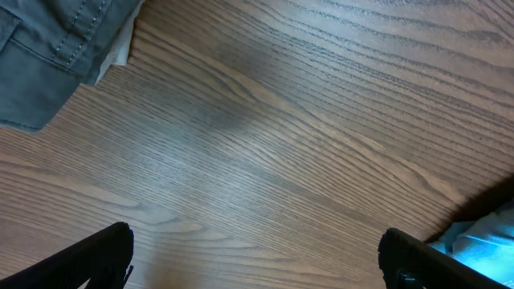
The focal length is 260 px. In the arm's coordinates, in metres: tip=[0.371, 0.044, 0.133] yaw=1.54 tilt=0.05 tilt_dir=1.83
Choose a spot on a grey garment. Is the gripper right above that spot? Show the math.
Grey garment: pixel (58, 32)
Going straight down, the gripper lands at: (249, 114)
Offset right in the picture: about -0.089 m
Offset up in the picture: about 0.066 m
Picture right, in the arm's axes = (cos(yaw), sin(yaw)) = (cos(1.54), sin(1.54)) = (0.031, 1.000)
Picture up, in the arm's axes = (-sin(yaw), cos(yaw)) = (-1.000, 0.031)
Move = offset right * picture right + offset up * picture up = -0.089 * (0.031, 1.000) + 0.066 * (-1.000, 0.031) = (-0.069, -0.087) m
New position = tip + move = (0.371, 0.044) + (-0.069, -0.087) = (0.302, -0.043) m
Length of the move = sqrt((-0.069)^2 + (-0.087)^2) = 0.111 m
Lined up (within 0.02 m)? 0.111 >= 0.02, so no
